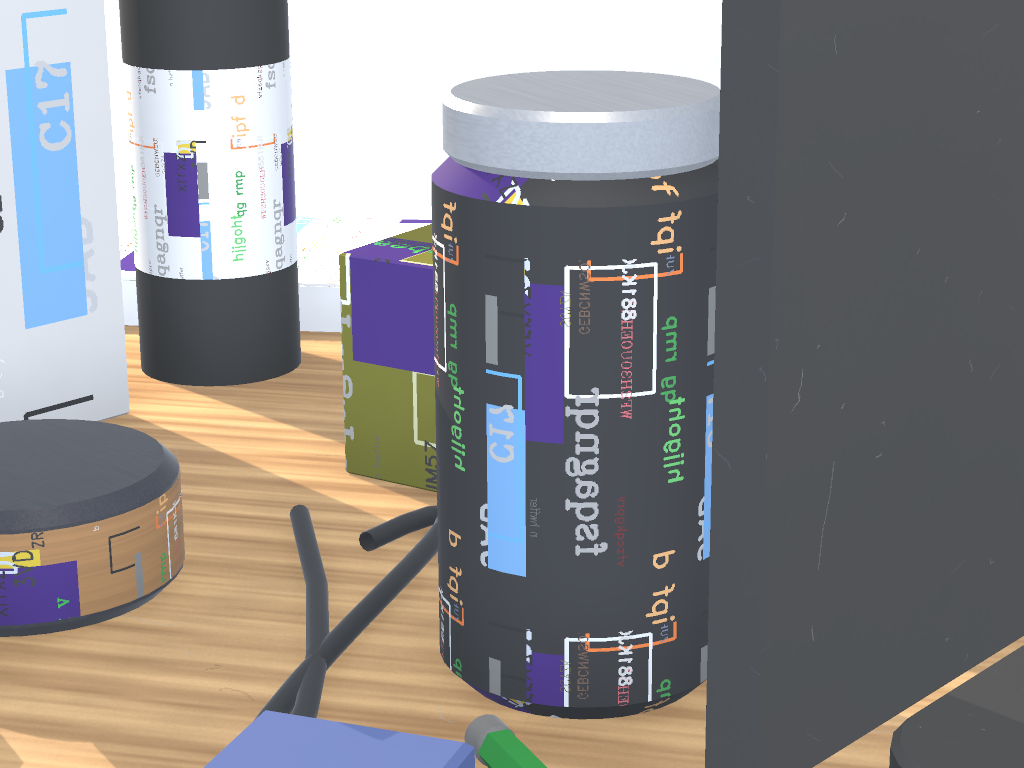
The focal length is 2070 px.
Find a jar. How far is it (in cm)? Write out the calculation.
Pixel: (575, 387)
Edge pixels: (562, 717), (577, 70)
Span in pixels = sqrt((577 - 562)^2 + (717 - 70)^2) = 647 px
Physical span: about 15.4 cm
Depth = focal length * physical span / span in pixels = 2070 * 15.4 / 647 = 49.3 cm
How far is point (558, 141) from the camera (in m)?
0.45
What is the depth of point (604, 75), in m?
0.50
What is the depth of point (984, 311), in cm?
27.8
